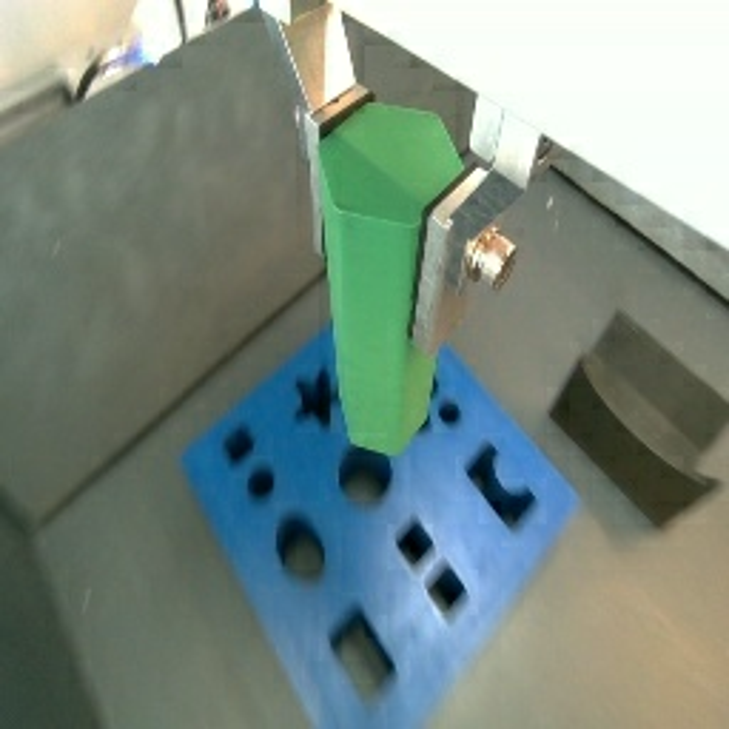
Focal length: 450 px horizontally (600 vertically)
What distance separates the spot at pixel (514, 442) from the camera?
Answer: 37.5 cm.
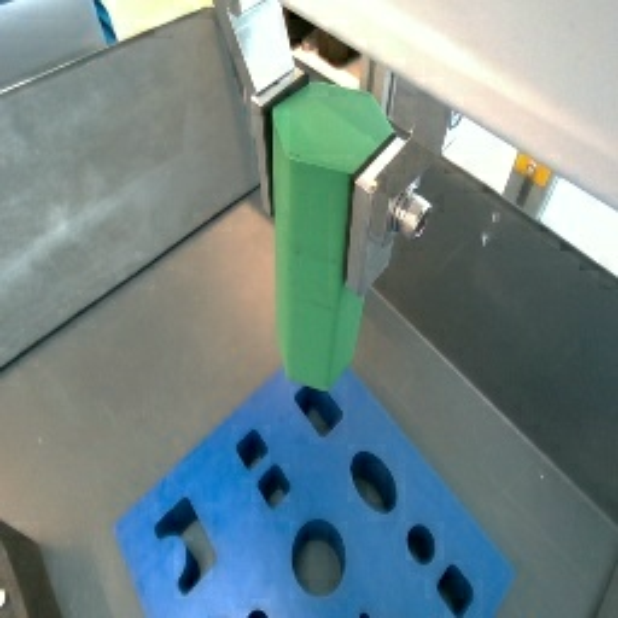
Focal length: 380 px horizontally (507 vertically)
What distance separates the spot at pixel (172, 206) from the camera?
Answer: 53.1 cm.
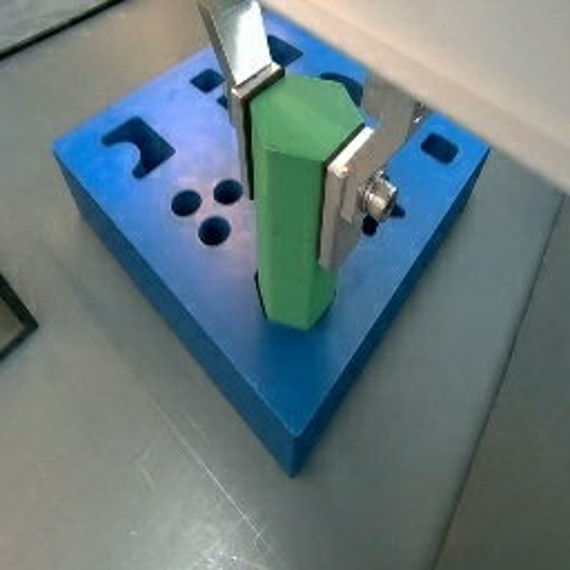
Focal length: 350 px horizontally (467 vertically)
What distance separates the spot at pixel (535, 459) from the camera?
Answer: 17.4 cm.
